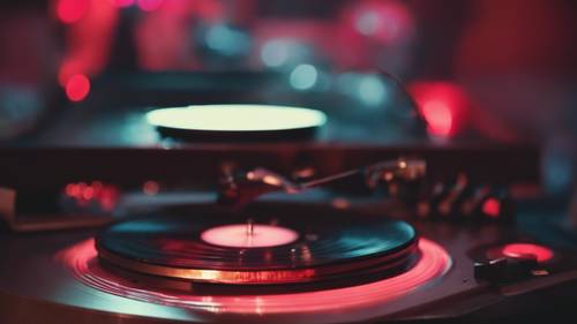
Question: Longest side of the turntable platter — how long? Answer in a sentence.
Answer: I'd put the turntable platter at 1.0 ft.

Question: depth of the turntable platter
Answer in a sentence.
Answer: I'd say 4.1 ft.

